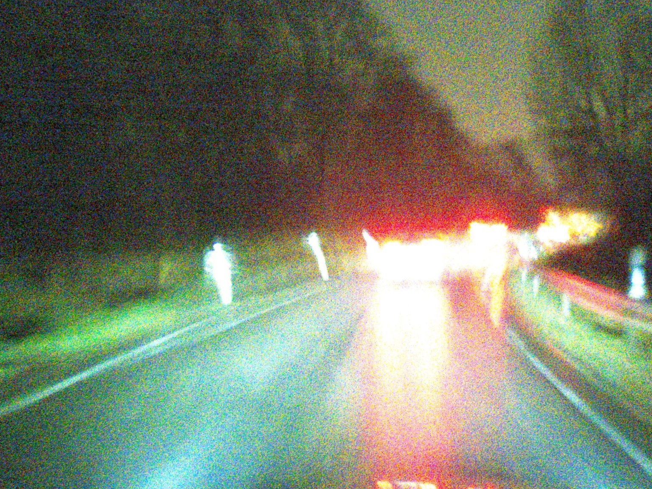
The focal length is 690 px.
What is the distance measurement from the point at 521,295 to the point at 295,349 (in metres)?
7.64

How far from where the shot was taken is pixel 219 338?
950 centimetres

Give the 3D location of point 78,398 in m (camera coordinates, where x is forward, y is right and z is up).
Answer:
(6.27, -2.21, -1.31)

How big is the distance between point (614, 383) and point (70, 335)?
6817mm

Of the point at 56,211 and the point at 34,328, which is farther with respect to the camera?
the point at 56,211

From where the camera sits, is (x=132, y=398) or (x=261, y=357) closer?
(x=132, y=398)

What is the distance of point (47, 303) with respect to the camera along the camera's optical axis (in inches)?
528

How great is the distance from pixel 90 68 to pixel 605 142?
30913 mm

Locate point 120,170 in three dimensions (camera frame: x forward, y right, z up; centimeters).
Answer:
(2145, -630, 218)

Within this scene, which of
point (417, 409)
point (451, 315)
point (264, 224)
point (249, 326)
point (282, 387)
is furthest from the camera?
point (264, 224)

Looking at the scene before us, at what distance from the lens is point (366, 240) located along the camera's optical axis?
115 feet

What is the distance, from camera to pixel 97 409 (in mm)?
5870

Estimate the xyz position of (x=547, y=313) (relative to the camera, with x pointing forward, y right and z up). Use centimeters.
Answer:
(1197, 392, -116)

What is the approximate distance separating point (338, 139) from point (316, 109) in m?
2.59

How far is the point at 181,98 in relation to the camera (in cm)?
2556

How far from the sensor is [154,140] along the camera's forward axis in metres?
23.2

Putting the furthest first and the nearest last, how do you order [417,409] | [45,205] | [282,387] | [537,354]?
[45,205], [537,354], [282,387], [417,409]

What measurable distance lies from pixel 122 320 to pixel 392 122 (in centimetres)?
2698

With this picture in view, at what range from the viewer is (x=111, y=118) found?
24.6 m

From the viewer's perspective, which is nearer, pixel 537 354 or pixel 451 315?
pixel 537 354

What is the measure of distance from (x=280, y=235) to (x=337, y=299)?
1899 cm

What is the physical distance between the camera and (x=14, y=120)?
1935cm

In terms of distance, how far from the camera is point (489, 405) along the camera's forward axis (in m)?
6.17
